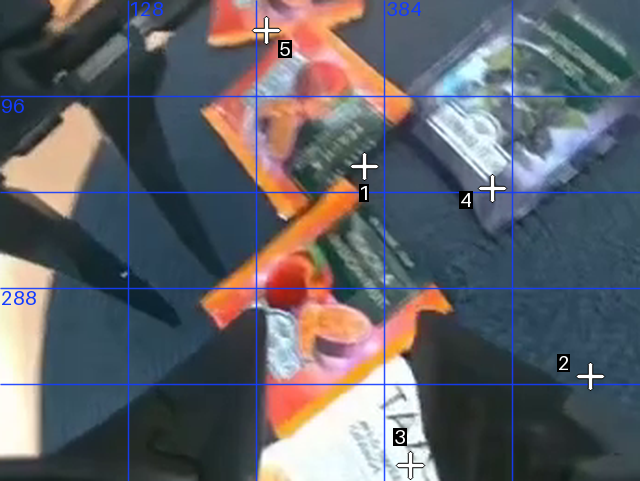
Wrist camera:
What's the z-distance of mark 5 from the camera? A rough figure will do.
27 cm
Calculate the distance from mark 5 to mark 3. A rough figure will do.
19 cm
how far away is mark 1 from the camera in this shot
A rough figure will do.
23 cm
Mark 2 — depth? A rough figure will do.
18 cm
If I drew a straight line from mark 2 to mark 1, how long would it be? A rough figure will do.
11 cm
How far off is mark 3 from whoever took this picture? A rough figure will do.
19 cm
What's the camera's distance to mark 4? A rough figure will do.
21 cm
